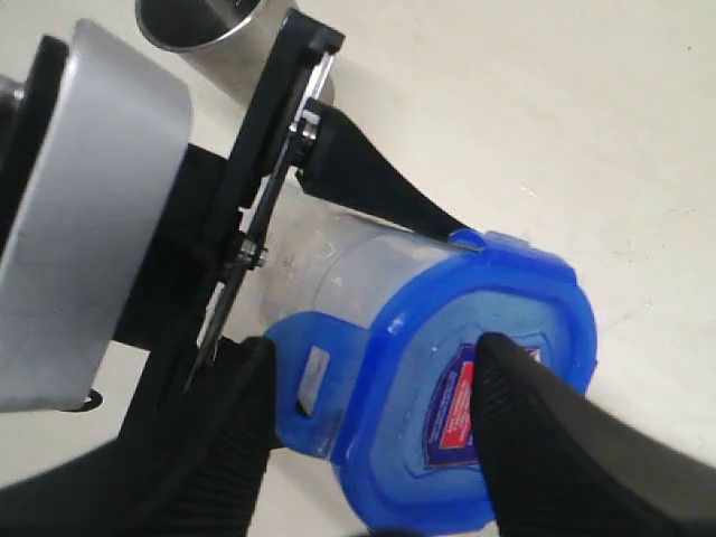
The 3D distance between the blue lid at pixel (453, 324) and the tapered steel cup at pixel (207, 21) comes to 301 millimeters.
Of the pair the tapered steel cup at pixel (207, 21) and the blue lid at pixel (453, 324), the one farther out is the tapered steel cup.
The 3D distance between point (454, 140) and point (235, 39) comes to 156 millimeters.
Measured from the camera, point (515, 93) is 374 millimeters away.
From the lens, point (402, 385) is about 142 millimeters away.
